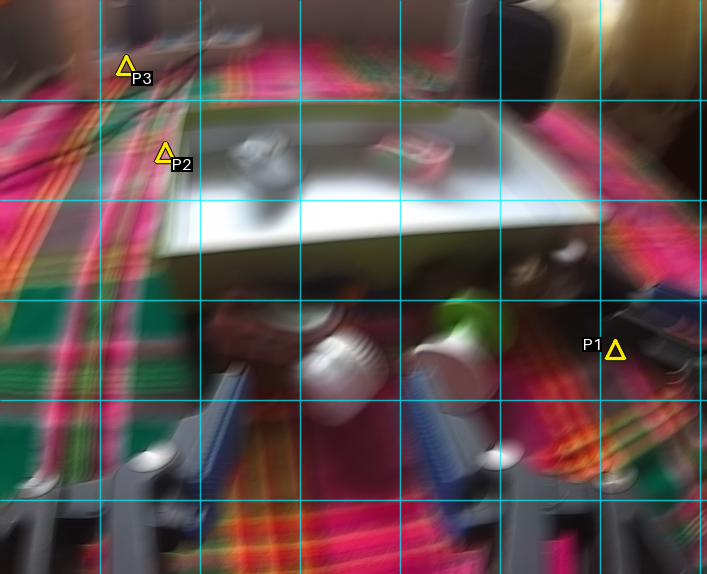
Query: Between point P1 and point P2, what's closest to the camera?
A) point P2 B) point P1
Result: B
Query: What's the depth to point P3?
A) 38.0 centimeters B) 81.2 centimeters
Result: A
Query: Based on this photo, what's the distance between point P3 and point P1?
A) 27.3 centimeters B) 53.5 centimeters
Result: B
